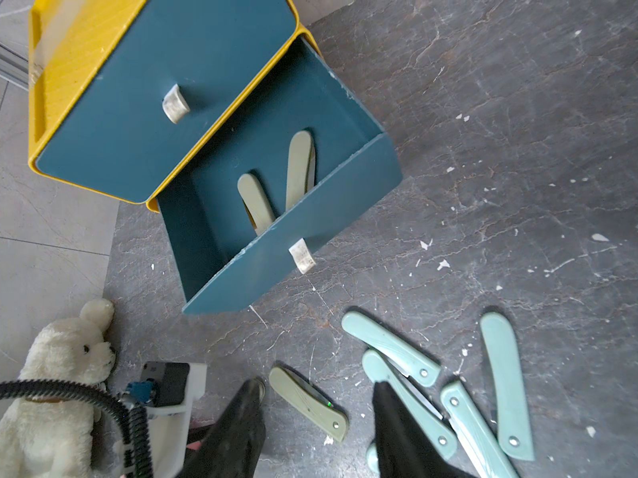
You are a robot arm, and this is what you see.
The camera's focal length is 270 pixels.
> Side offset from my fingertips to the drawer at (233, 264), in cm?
5.8 centimeters to the left.
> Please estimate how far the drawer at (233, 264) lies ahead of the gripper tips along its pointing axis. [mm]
About 91 millimeters.
